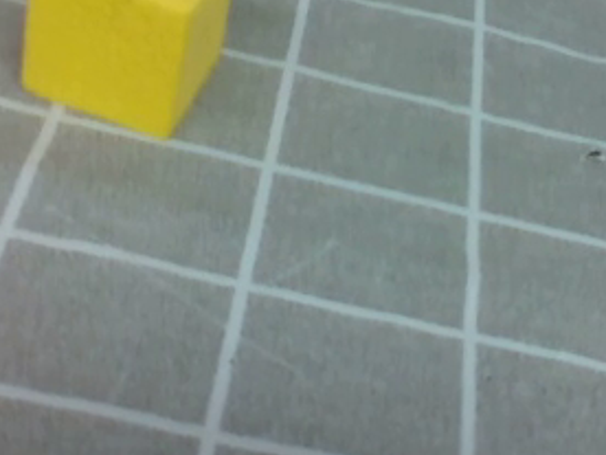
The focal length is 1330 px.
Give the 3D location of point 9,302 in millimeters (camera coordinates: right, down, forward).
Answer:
(-55, 14, 257)

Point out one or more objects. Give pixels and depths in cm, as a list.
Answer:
- yellow cube (128, 12): 28.1 cm

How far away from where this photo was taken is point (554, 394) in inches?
10.56

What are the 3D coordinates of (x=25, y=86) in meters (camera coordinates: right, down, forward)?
(-0.062, -0.031, 0.302)

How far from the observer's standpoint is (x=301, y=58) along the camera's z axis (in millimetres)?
335

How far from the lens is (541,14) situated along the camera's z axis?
37.6 cm

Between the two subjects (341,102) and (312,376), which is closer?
(312,376)

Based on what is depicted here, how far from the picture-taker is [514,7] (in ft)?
1.233

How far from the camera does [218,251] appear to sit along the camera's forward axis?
0.278m

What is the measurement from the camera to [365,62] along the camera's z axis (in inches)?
13.37

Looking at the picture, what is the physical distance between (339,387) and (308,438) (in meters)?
0.014

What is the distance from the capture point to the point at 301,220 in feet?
0.953

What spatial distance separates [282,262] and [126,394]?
49mm

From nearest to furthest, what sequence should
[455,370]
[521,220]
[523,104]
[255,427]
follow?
[255,427] < [455,370] < [521,220] < [523,104]

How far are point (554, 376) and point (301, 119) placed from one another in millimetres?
89

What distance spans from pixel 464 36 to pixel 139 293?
137mm

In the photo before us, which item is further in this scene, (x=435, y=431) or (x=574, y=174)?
(x=574, y=174)

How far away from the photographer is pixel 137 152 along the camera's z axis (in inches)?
11.63
